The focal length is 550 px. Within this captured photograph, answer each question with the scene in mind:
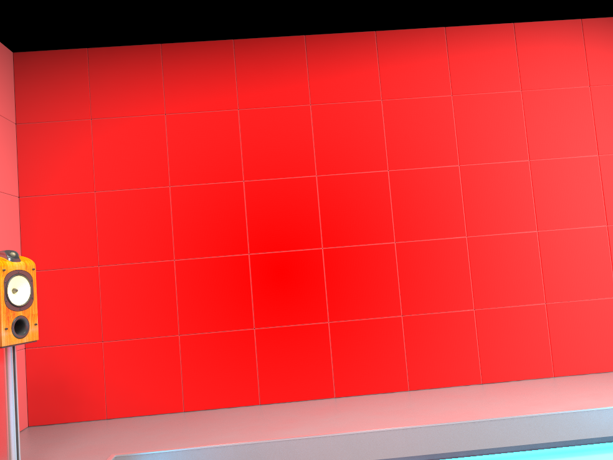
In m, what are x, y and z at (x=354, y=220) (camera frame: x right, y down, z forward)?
(0.33, -0.06, 3.78)

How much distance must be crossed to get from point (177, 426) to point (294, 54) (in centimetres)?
255

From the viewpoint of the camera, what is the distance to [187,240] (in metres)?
3.72

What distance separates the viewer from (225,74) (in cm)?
382

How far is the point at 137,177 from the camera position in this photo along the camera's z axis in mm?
3735

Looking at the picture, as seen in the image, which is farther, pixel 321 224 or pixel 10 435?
pixel 321 224

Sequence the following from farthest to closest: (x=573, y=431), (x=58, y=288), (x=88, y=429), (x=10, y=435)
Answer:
(x=58, y=288)
(x=88, y=429)
(x=573, y=431)
(x=10, y=435)

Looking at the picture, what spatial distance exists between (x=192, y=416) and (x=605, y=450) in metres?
2.40

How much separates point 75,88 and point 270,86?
1327mm

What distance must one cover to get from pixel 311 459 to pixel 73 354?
5.81 feet

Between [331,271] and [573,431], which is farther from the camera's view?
[331,271]

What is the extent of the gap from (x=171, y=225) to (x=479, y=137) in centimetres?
222

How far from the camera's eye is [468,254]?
3801mm

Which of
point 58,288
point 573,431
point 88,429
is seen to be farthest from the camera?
point 58,288

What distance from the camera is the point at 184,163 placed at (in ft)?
12.3

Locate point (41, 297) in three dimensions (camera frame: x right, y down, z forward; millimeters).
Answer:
(-1747, 445, 3645)

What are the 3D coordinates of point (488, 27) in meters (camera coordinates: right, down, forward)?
(1.29, -1.44, 3.93)

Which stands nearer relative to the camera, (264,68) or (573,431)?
(573,431)

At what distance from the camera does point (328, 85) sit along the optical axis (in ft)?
12.6

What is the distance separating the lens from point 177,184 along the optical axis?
374cm

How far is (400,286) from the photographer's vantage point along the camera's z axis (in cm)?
376

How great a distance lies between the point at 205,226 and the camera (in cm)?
373

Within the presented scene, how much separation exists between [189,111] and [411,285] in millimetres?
1931
